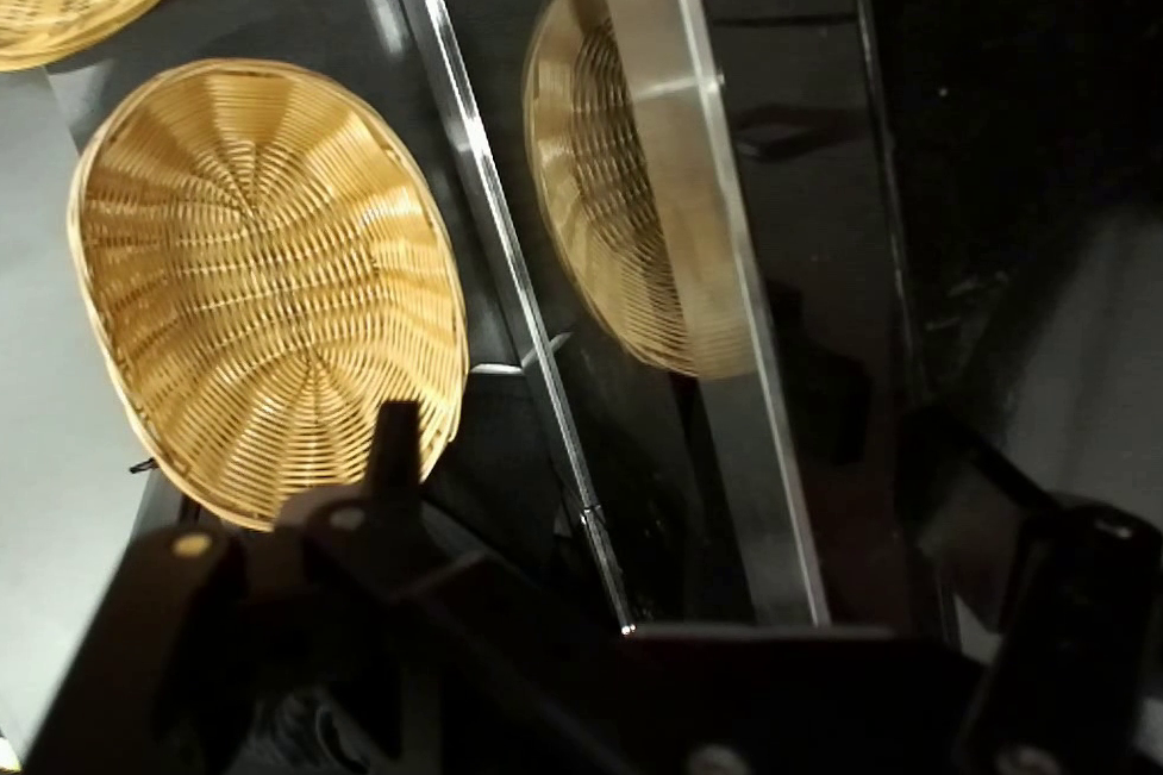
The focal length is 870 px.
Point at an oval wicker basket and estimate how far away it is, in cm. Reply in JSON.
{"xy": [277, 277], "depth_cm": 44.7}
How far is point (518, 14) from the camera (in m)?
0.387
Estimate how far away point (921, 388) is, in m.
0.167
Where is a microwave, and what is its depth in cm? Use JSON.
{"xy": [741, 489], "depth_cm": 18.6}
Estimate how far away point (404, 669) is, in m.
0.095
